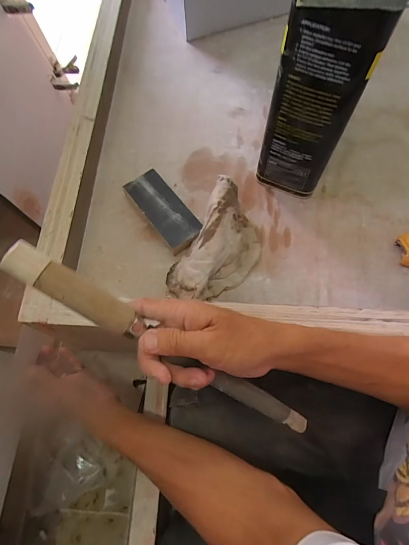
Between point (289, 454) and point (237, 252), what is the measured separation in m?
0.25

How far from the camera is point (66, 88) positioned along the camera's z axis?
2.833ft

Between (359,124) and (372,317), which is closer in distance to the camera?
(372,317)

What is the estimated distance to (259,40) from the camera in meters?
0.59

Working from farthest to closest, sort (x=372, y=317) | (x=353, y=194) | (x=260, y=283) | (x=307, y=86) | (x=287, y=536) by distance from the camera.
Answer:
(x=353, y=194) > (x=260, y=283) > (x=372, y=317) > (x=307, y=86) > (x=287, y=536)

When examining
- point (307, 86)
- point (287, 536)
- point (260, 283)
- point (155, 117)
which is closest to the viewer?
point (287, 536)

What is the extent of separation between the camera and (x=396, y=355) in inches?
11.95

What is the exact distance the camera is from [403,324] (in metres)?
0.36

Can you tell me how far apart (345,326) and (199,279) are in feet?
0.55

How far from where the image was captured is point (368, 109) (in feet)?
1.65

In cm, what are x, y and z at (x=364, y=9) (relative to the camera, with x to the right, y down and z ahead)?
(11.7, -19.2, 24.2)

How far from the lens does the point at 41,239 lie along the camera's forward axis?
41.4 cm

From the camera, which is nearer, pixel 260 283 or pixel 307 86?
pixel 307 86

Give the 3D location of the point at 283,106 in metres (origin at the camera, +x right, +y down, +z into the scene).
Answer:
(0.084, -0.176, 0.351)

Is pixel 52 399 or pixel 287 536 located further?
pixel 52 399

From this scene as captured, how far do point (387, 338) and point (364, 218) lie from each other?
0.641ft

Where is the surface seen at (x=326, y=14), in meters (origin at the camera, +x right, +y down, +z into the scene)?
(0.093, -0.197, 0.252)

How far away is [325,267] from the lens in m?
0.43

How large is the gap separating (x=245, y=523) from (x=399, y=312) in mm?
261

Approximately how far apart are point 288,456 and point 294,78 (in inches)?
16.51

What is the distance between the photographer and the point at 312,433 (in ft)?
1.26

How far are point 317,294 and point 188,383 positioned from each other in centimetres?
21.7

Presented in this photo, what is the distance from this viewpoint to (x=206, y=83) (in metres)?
0.56
